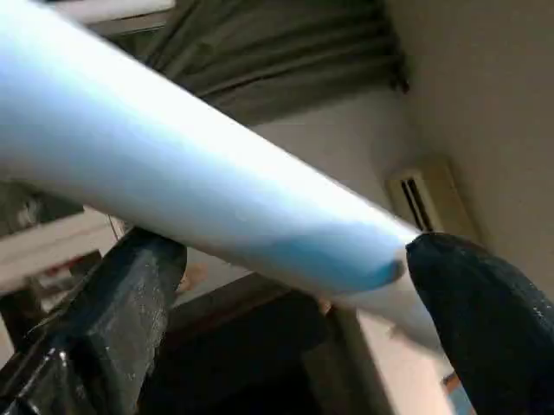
Report the depth value at pixel column 102, row 223. (in mm) Leave out the unit.
=> 1154
Would you say pixel column 163, row 367 lies more than 510 millimetres from where the camera is? Return a boolean.
=> true
